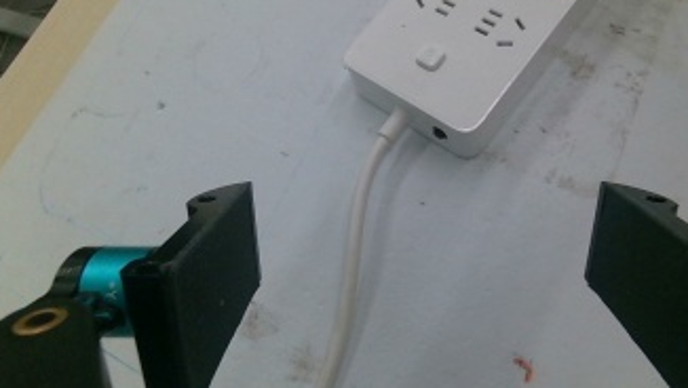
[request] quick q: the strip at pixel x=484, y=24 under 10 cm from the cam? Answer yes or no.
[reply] No
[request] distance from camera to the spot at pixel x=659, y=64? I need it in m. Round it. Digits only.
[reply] 0.23
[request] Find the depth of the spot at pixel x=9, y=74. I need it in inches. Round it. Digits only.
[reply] 15
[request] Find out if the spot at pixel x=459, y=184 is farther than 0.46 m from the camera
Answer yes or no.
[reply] No
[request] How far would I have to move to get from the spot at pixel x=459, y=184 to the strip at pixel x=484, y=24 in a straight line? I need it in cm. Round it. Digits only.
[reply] 8
